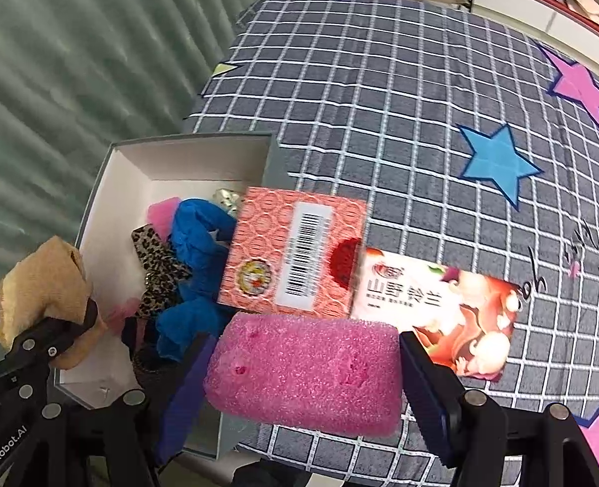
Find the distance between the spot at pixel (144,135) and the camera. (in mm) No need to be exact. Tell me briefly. Close to 880 mm.
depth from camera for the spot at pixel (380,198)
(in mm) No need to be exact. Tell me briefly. That's 334 mm.
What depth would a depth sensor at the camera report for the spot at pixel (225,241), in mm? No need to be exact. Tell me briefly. Approximately 268 mm.
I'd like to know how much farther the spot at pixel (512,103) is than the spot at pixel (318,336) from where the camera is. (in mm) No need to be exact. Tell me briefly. Approximately 236 mm.
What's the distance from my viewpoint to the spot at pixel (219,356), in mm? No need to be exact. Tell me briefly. 107 mm or so.
